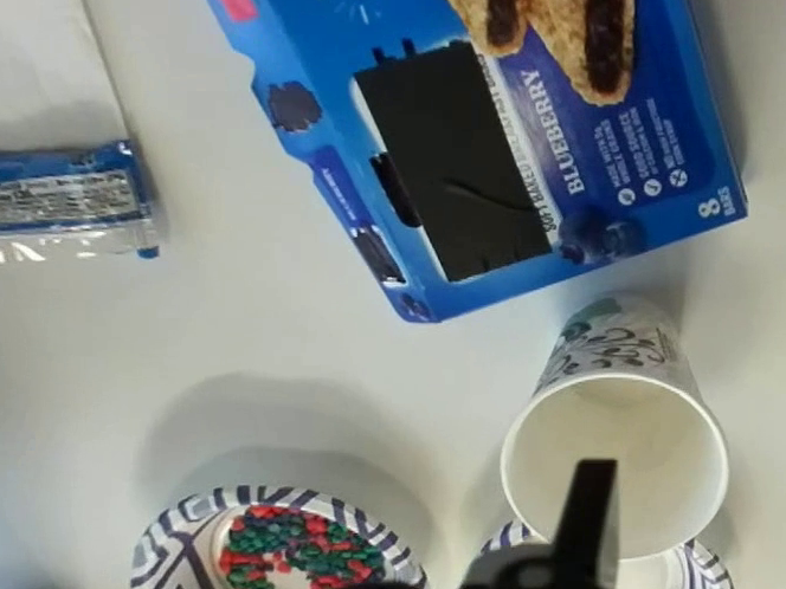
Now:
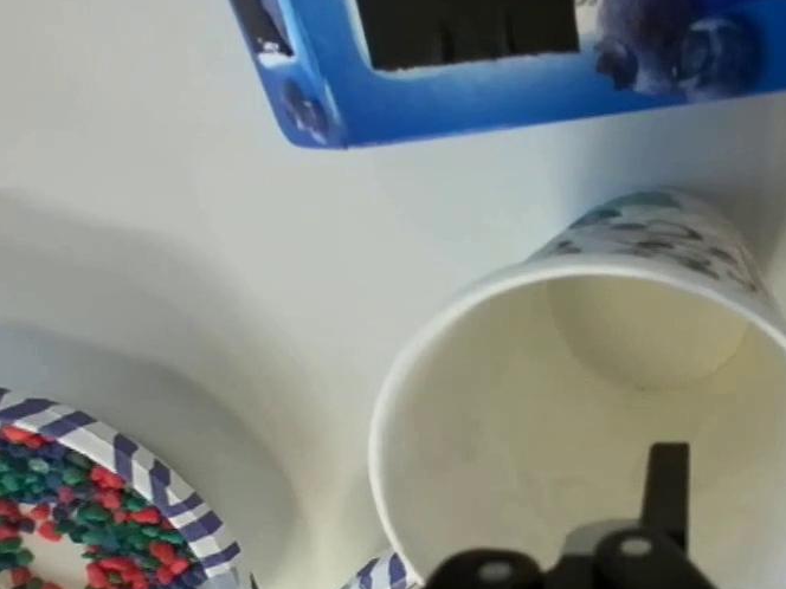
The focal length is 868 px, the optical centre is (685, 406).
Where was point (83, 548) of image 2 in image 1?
[306, 573]
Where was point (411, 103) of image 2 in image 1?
[471, 293]
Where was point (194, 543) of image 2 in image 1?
[386, 551]
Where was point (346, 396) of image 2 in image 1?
[450, 448]
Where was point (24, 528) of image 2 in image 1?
[267, 569]
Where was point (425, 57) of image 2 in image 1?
[475, 271]
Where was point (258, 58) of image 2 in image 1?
[383, 283]
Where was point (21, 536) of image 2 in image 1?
[266, 574]
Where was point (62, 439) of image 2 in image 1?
[302, 507]
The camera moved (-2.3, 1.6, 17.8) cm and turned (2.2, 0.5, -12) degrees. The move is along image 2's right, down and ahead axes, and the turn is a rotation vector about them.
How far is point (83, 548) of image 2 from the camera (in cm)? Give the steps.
Same point in image 1: (306, 573)
Lens distortion: small
Without the rotation = (306, 573) rotated by (-2.2, -0.5, 12) degrees = (264, 524)
Shift in x = 264 − 83 = 181 px
Pixels from centre = 264 − 685 = -421 px
Depth = (focal length × move right − pixels from centre × move ahead) ÷ shift = (868 × (-2.3) − (-421) × 17.8) ÷ 181 = (-1996.4 − (-7493.8)) ÷ 181 = 5497.4 ÷ 181 = 30.4 cm
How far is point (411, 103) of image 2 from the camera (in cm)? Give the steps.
Same point in image 1: (471, 293)
Lens distortion: small
Without the rotation = (471, 293) rotated by (-2.2, -0.5, 12) degrees = (489, 284)
Shift in y = 284 − 103 = 181 px
Pixels from centre = 284 − 406 = -122 px
Depth = (focal length × move down − pixels from centre × move ahead) ÷ shift = (868 × 1.6 − (-122) × 17.8) ÷ 181 = (1388.8 − (-2171.6)) ÷ 181 = 3560.4 ÷ 181 = 19.7 cm
